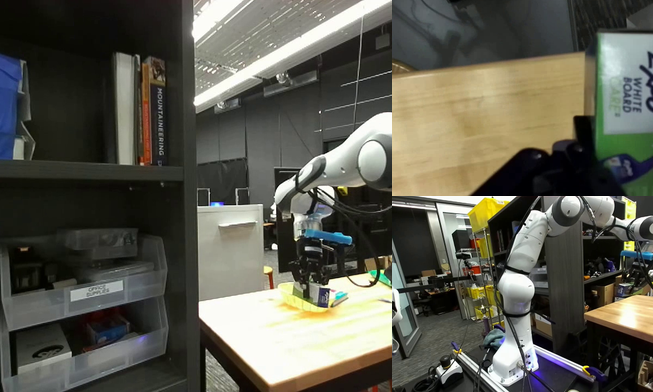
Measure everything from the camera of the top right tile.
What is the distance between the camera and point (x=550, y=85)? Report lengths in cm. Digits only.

31.6

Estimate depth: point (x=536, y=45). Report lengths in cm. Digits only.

136.6

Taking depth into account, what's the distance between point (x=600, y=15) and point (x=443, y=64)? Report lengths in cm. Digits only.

76.4

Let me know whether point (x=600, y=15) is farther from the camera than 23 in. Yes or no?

yes

